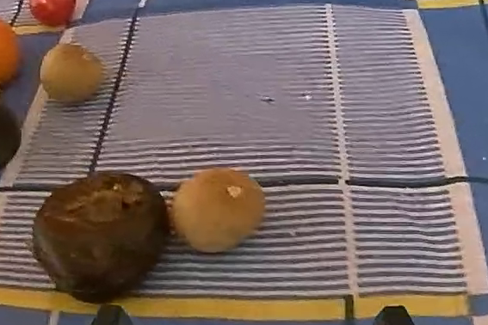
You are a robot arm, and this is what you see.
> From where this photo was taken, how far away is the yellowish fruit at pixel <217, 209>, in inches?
6.0 inches
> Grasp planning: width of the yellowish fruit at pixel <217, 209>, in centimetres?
2.7 centimetres
